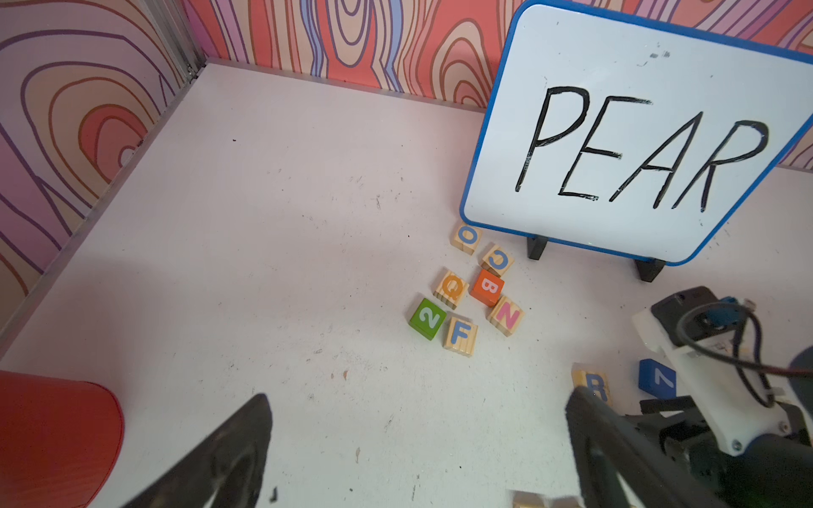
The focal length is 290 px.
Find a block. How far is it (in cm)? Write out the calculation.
Pixel: (427, 320)
Endpoints: (419, 331), (437, 305)
Size in the image = √((437 − 419)² + (331 − 305)²) = 32 px
Physical size ≈ 3.2 cm
Depth = focal length × physical size ÷ size in the image = 290 × 3.2 ÷ 32 = 29.0 cm
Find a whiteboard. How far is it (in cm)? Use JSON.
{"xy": [715, 94], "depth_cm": 26.4}
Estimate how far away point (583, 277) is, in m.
0.36
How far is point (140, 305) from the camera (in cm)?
28.7
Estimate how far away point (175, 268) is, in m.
0.31
